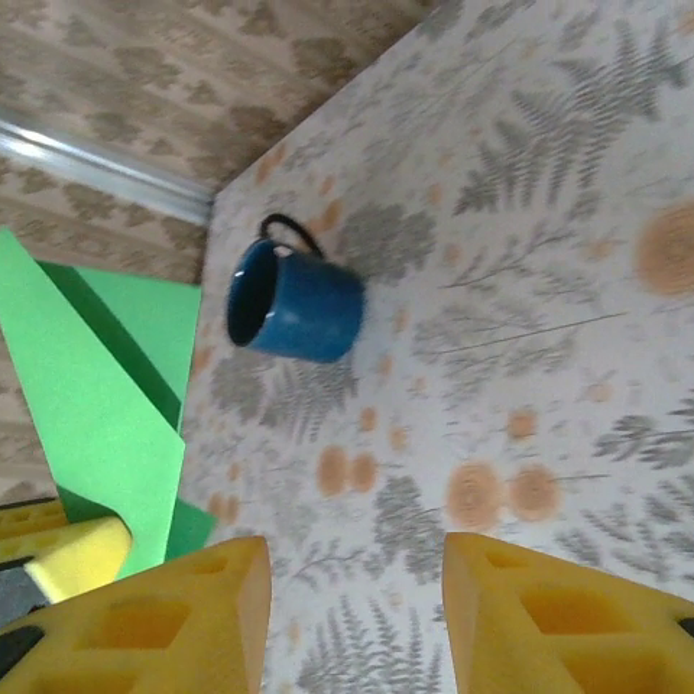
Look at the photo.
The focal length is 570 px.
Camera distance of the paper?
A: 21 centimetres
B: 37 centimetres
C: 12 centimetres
A: 21 centimetres

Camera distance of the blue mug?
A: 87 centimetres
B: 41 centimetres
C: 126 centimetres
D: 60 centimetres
B: 41 centimetres

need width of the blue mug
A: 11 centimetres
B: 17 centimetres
A: 11 centimetres

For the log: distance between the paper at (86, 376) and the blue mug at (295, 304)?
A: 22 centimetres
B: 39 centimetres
A: 22 centimetres

